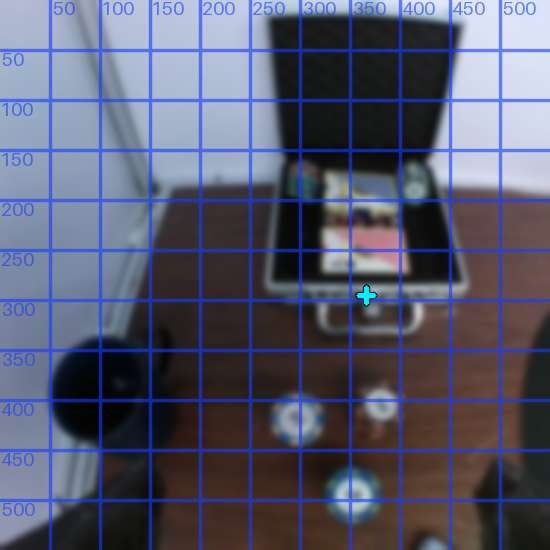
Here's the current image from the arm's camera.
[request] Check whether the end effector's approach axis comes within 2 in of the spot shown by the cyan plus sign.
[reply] Nope
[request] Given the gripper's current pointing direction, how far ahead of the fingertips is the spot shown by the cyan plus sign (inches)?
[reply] 10.8
